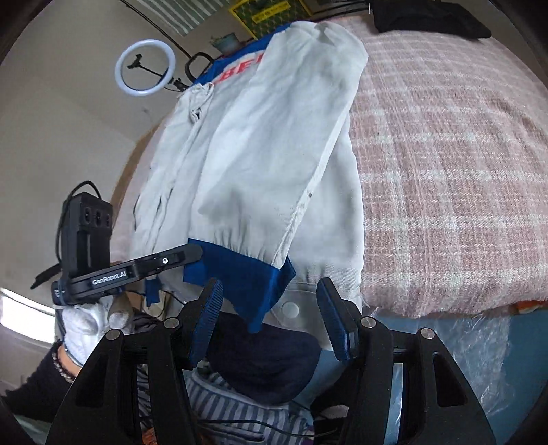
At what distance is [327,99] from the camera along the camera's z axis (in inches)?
7.45

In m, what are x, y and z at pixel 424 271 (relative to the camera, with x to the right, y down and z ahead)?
(0.089, 0.025, 0.095)

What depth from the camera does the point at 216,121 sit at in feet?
1.056

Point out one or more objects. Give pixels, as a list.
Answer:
- ring light (146, 67)
- pink checked cover (445, 154)
- folded black garment (427, 15)

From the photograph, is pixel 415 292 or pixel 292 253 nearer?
pixel 415 292

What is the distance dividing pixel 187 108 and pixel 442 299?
1.783 ft

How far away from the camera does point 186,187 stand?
284 mm

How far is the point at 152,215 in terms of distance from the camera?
0.313 m

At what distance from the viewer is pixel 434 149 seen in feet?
0.372

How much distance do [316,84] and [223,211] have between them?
0.190 m

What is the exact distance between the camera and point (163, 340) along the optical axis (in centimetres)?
6.4

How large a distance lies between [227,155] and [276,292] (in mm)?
172

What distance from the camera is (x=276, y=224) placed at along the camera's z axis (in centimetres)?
15.6

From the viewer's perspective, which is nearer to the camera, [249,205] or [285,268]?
[285,268]

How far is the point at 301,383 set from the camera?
0.352m

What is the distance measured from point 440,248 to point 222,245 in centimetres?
17.0

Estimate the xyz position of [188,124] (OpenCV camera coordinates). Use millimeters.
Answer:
(-176, -223, 395)

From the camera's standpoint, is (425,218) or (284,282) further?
(284,282)
